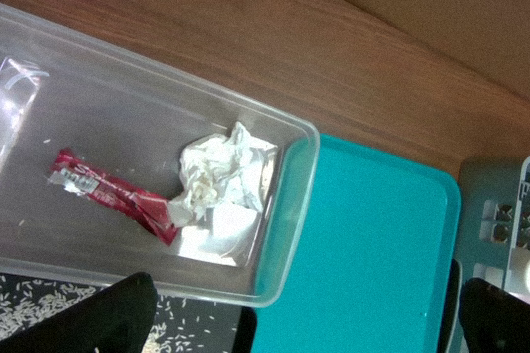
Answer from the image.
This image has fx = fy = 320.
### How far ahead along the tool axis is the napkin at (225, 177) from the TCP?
9.2 inches

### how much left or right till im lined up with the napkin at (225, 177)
left 3.5 inches

